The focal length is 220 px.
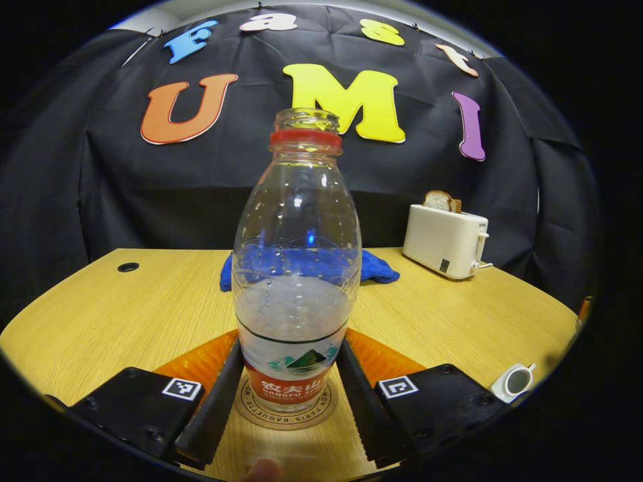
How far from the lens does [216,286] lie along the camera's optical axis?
1.023 ft

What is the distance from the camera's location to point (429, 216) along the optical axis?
1.435ft

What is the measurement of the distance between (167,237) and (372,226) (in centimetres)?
53.1

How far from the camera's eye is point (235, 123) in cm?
39.4

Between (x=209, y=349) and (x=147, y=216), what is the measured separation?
0.51 meters

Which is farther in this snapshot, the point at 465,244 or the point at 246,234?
the point at 465,244

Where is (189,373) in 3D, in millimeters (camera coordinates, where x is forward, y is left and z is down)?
(69, 61, 73)

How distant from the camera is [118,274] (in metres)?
0.28

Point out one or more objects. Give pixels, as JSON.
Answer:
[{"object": "round coaster", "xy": [286, 416]}, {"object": "clear water bottle", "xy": [294, 281]}]

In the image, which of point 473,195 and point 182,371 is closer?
point 182,371

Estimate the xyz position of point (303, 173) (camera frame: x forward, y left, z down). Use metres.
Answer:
(0.083, 0.007, -0.031)

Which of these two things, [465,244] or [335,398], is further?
[465,244]

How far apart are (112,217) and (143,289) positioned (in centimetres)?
37.9

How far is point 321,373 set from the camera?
98 millimetres

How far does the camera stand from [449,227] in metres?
0.38

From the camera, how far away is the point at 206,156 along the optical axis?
0.40 meters

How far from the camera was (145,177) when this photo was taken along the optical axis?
0.38 meters

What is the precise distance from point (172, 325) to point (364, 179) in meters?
0.50
